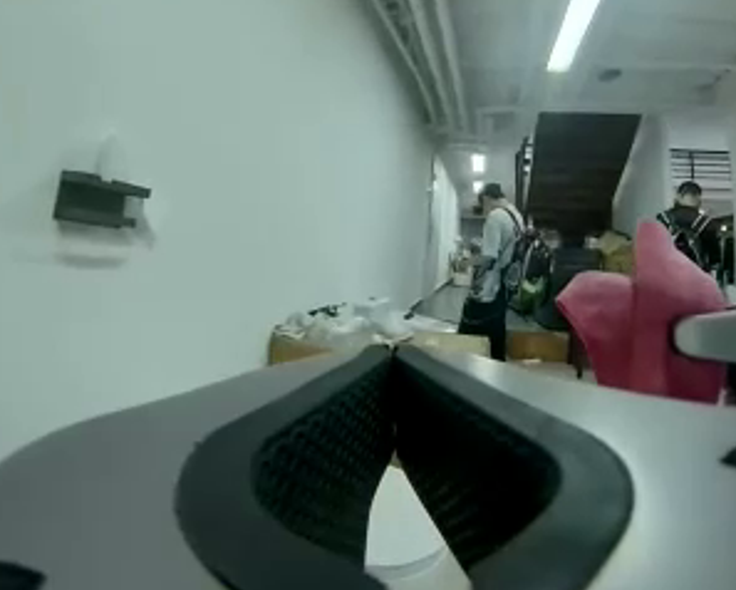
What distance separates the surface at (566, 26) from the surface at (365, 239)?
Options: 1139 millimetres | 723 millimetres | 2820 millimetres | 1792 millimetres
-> 1792 millimetres
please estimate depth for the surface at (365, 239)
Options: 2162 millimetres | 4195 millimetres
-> 2162 millimetres
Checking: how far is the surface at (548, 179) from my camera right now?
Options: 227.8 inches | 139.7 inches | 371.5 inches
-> 139.7 inches
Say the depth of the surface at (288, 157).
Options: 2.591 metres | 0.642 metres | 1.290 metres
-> 1.290 metres
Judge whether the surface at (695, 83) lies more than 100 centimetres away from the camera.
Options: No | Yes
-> Yes
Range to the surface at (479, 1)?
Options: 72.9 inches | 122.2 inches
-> 72.9 inches
